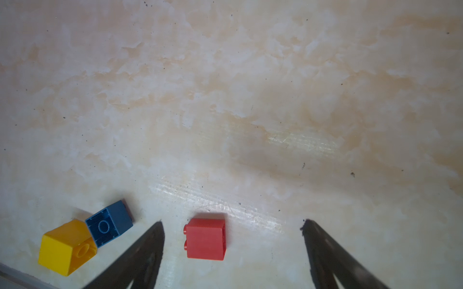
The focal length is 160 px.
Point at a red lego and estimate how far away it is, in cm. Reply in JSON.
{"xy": [205, 231], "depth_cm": 16.4}
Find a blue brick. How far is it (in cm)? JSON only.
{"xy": [108, 224], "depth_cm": 17.3}
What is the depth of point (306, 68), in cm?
15.9
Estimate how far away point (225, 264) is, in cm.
17.8
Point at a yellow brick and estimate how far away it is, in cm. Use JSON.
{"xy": [68, 247], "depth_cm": 17.0}
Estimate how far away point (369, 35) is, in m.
0.150
